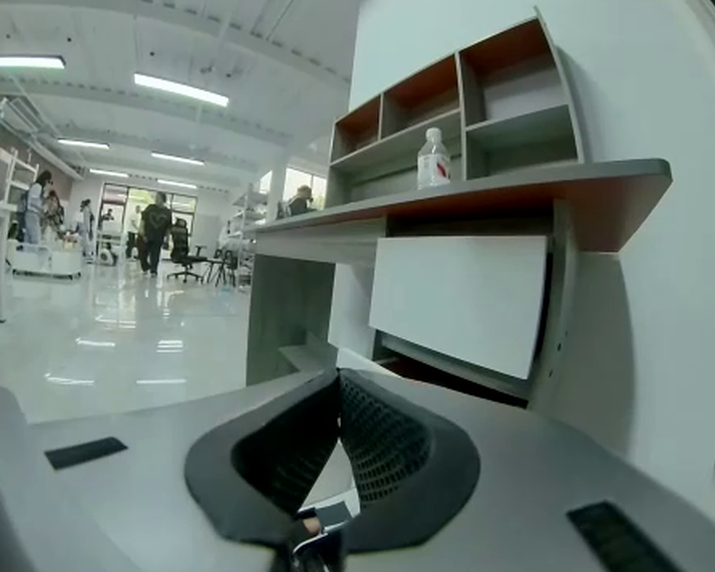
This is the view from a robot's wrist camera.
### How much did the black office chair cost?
Can't tell from the photo.

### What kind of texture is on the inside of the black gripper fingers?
The inner surface has a grid-like mesh texture.

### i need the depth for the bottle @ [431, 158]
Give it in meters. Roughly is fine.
0.44

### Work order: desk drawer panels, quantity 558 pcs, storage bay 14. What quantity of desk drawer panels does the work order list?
The work order lists 558 pcs.

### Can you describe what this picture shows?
A gripper faces a desk with shelves and a partly open drawer, in a bright room where people are standing in the background.

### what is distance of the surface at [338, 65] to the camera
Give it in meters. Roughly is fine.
2.08

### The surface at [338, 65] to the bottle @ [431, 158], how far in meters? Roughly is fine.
2.80

